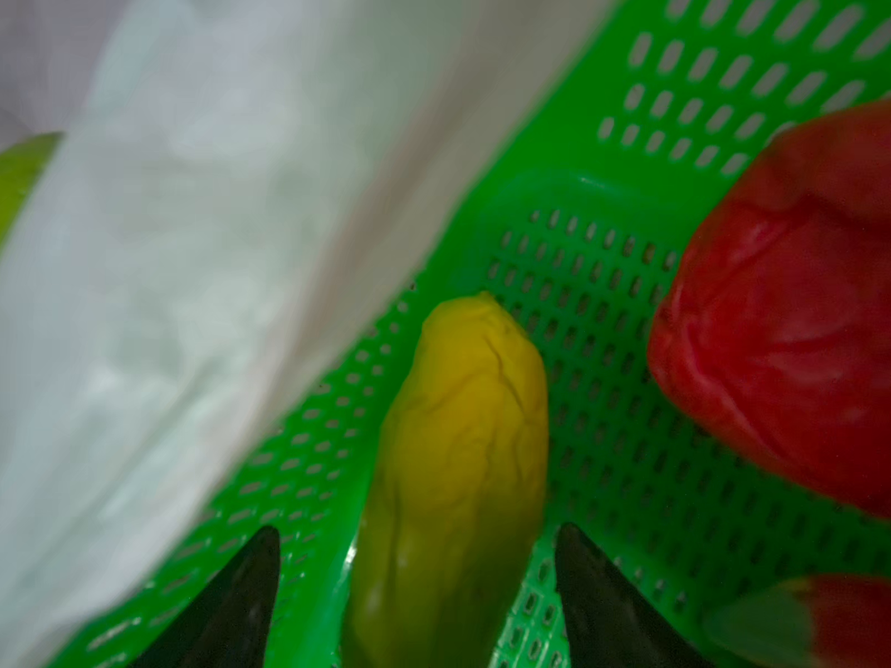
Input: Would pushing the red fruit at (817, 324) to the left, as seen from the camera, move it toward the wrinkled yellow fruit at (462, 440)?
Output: yes
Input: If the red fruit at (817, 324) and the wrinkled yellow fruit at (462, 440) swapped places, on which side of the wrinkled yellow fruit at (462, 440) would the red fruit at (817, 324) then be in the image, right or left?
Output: left
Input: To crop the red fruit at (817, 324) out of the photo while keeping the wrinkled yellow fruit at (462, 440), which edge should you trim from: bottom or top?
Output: top
